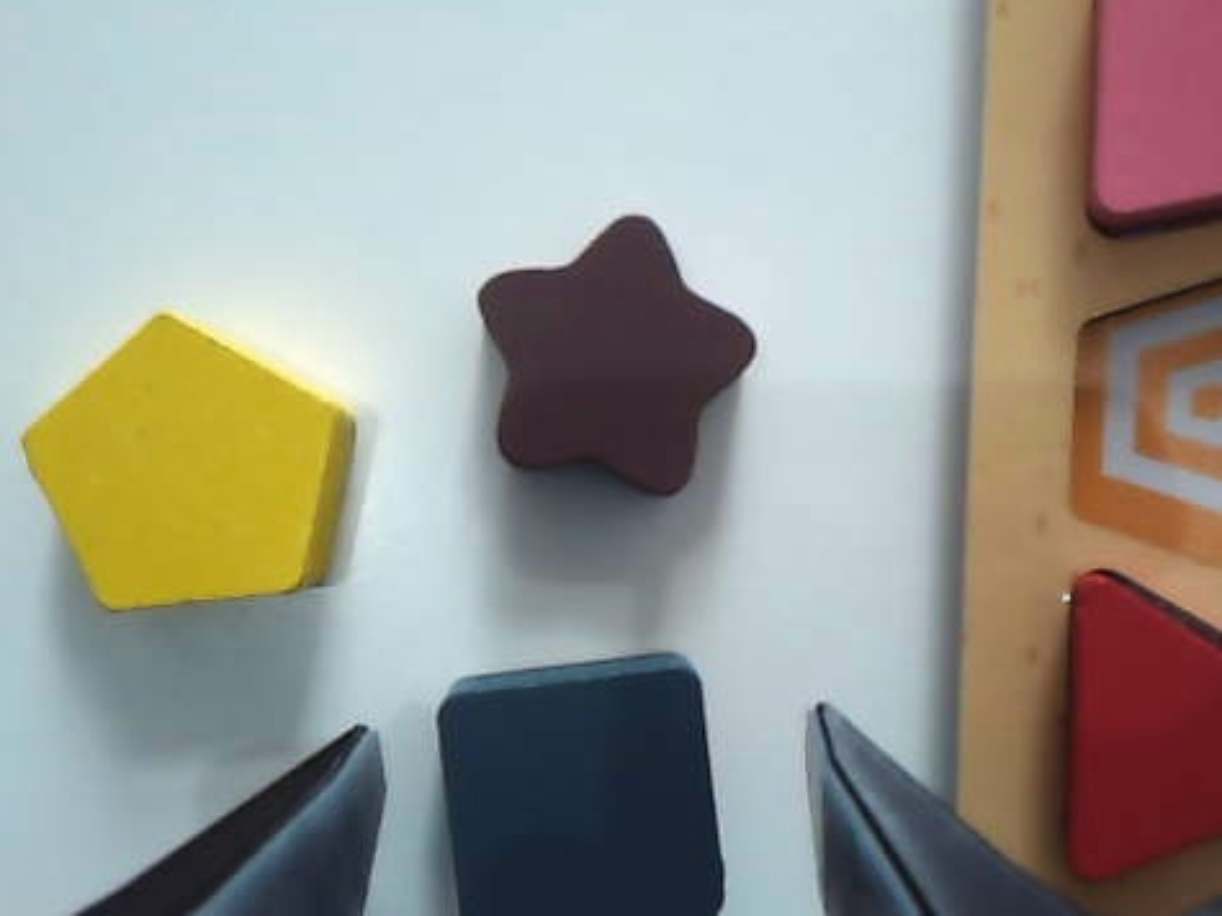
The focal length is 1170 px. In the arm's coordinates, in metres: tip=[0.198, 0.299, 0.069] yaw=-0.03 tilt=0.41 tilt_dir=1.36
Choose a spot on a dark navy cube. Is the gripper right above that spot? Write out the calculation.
Dark navy cube: pixel (580, 796)
Where the gripper would land: (588, 742)
Offset right in the image ≈ -0.001 m
Offset up in the image ≈ -0.007 m
Image right, in the arm's axes = (cos(yaw), sin(yaw)) = (cos(-0.03), sin(-0.03)) = (1.000, -0.030)
Image up, in the arm's axes = (-sin(yaw), cos(yaw)) = (0.030, 1.000)
Move = offset right × image right + offset up × image up = -0.001 × (1.000, -0.030) + (-0.007) × (0.030, 1.000) = (-0.001, -0.007) m
Target = tip + move = (0.198, 0.299) + (-0.001, -0.007) = (0.197, 0.292) m
Distance to move = √((-0.001)² + (-0.007)²) = 0.007 m
Lined up (within 0.02 m)? 0.007 < 0.02, so yes
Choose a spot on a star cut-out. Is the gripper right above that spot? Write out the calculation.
Star cut-out: pixel (613, 351)
Where the gripper would land: (588, 742)
Offset right in the image ≈ 0.000 m
Offset up in the image ≈ 0.047 m
Image right, in the arm's axes = (cos(yaw), sin(yaw)) = (cos(-0.03), sin(-0.03)) = (1.000, -0.030)
Image up, in the arm's axes = (-sin(yaw), cos(yaw)) = (0.030, 1.000)
Move = offset right × image right + offset up × image up = 0.000 × (1.000, -0.030) + 0.047 × (0.030, 1.000) = (0.001, 0.047) m
Target = tip + move = (0.198, 0.299) + (0.001, 0.047) = (0.199, 0.346) m
Distance to move = √(0.001² + 0.047²) = 0.047 m
Lined up (within 0.02 m)? 0.047 ≥ 0.02, so no
